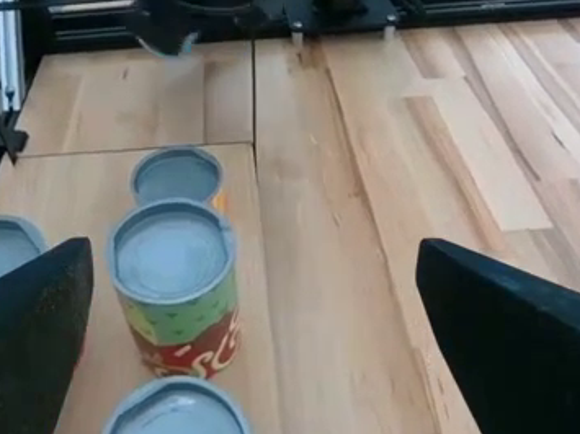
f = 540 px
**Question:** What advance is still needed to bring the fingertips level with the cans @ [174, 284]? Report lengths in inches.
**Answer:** approximately 4.9 inches

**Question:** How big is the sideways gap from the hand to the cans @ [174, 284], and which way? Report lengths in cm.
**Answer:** 3.0 centimeters to the left

